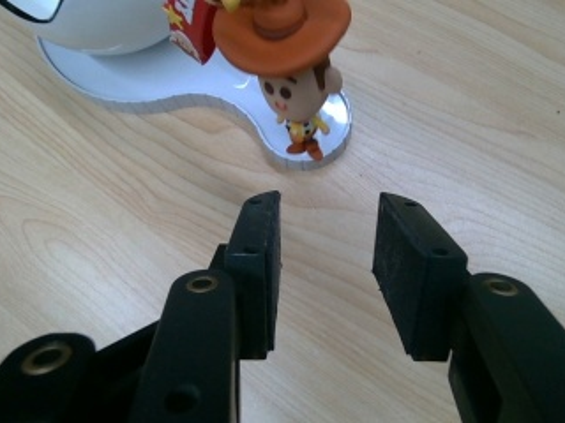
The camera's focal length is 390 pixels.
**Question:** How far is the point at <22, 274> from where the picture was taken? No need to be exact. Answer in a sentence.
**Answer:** The point at <22, 274> lies at roughly 25 cm from the camera.

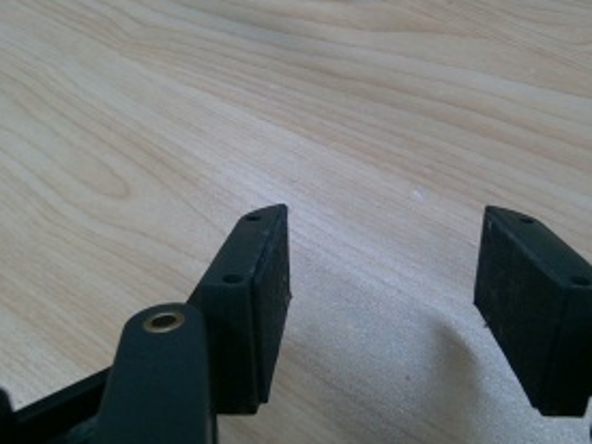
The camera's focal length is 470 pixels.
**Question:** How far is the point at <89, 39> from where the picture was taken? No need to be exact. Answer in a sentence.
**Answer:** The point at <89, 39> lies at roughly 19 cm from the camera.

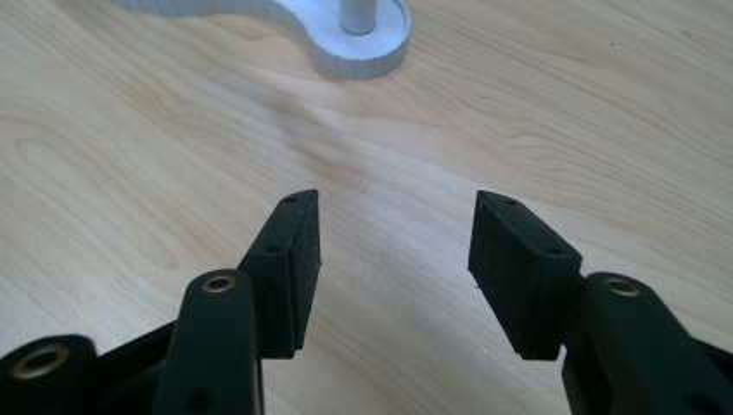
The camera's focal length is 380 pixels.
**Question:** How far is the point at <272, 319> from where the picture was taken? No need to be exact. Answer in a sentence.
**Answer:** The point at <272, 319> lies at roughly 7 cm from the camera.

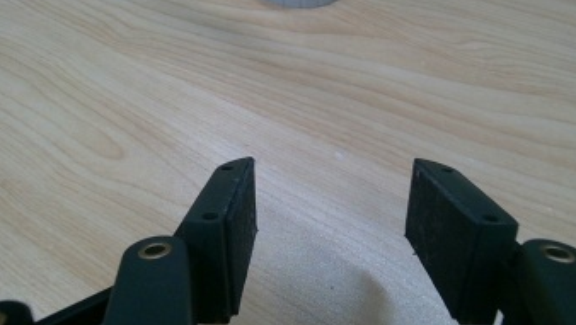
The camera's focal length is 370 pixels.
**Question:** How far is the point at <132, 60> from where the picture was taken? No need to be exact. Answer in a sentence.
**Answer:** The point at <132, 60> lies at roughly 19 cm from the camera.

